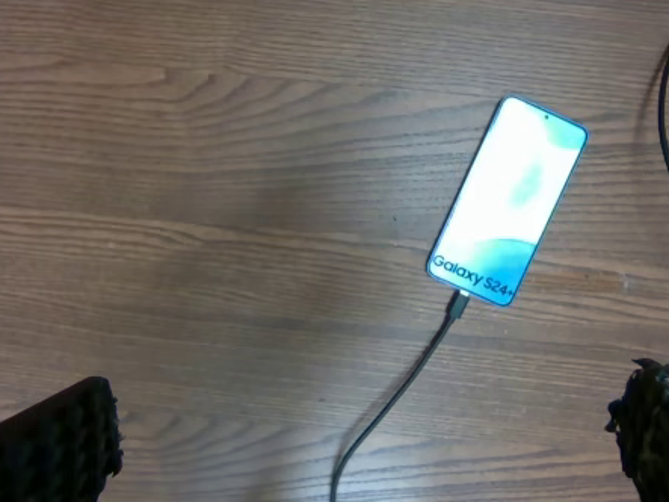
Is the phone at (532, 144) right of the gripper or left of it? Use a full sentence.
Horizontally, the phone at (532, 144) is offset from the gripper to the right.

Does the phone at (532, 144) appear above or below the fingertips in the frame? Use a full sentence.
In the frame, the phone at (532, 144) is above the fingertips.

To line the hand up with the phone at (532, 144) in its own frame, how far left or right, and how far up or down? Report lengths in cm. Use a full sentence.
In the tool frame, pointing the fingers straight at the phone at (532, 144) calls for a shift of 14.1 cm right and 3.7 cm down.

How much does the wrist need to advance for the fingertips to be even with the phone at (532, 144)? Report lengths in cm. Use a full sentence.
Ignoring sideways offset, the phone at (532, 144) is ahead of the fingertips along the gripper's axis by 30.9 cm.

